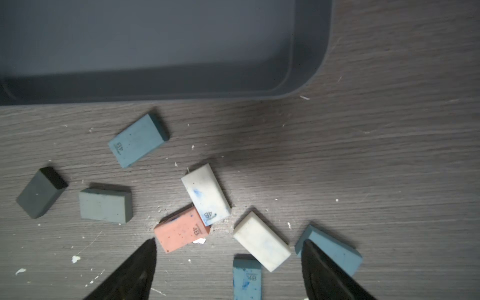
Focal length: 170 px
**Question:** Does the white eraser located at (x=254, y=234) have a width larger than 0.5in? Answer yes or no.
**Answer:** yes

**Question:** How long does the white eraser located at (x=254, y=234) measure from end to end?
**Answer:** Maybe 1.8in.

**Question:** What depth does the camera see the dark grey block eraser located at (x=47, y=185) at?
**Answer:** Estimated at 6.2in.

